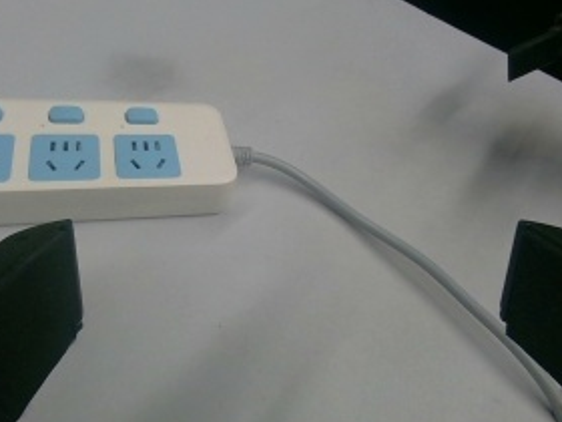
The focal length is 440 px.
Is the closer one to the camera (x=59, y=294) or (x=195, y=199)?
(x=59, y=294)

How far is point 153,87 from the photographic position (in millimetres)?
319

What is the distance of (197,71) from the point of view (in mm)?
347

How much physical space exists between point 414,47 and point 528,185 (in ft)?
0.666

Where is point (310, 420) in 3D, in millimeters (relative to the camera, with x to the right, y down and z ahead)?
(13, 95, 199)

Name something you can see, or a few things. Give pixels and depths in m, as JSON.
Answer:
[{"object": "strip", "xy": [67, 163], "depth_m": 0.215}]

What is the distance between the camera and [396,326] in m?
0.244

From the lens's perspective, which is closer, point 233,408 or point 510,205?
point 233,408

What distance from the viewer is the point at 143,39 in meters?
0.355

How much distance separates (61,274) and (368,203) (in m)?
0.245

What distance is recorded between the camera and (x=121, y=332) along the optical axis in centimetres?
19.8

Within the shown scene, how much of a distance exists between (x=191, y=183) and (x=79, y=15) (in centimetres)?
22.9

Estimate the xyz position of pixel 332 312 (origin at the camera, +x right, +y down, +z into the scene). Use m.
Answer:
(0.027, 0.055, 0.238)

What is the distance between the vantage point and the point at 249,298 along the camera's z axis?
22.9 cm

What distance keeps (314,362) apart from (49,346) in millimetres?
161

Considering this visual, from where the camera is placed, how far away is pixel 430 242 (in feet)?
0.966

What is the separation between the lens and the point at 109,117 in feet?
0.803

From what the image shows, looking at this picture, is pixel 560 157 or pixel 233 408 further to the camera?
pixel 560 157
